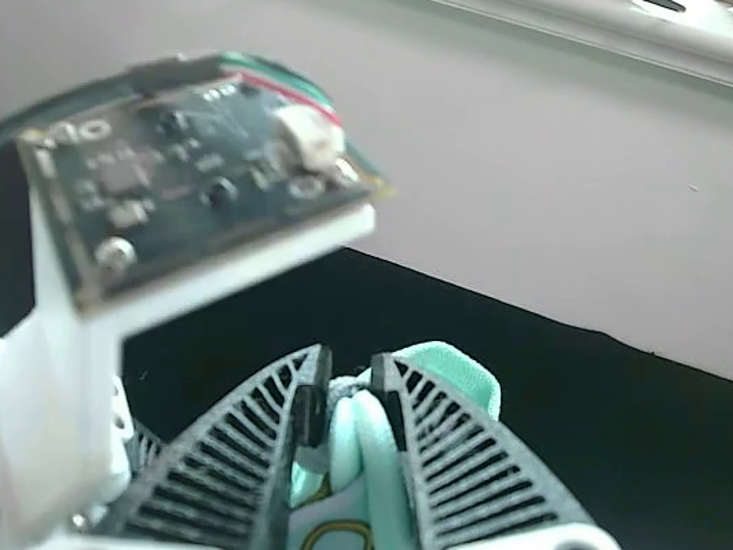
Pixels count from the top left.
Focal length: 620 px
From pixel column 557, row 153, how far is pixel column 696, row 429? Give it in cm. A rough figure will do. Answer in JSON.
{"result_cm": 24}
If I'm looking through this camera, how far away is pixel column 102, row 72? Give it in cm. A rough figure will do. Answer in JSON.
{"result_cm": 56}
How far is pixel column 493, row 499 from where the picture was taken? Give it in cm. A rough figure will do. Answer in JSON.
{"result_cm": 9}
